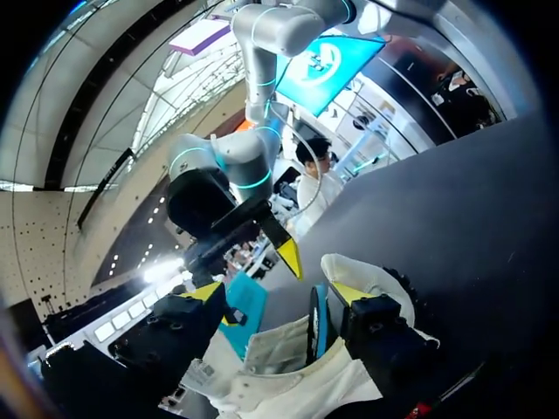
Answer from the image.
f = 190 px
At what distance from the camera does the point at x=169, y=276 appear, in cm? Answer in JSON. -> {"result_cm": 560.1}
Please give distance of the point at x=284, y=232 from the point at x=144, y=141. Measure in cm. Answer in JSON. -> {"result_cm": 693.6}
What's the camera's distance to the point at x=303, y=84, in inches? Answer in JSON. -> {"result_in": 44.7}
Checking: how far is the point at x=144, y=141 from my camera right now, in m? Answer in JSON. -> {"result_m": 4.775}
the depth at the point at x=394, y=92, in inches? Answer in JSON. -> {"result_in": 46.9}
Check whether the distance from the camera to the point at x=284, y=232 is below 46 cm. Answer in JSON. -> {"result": true}
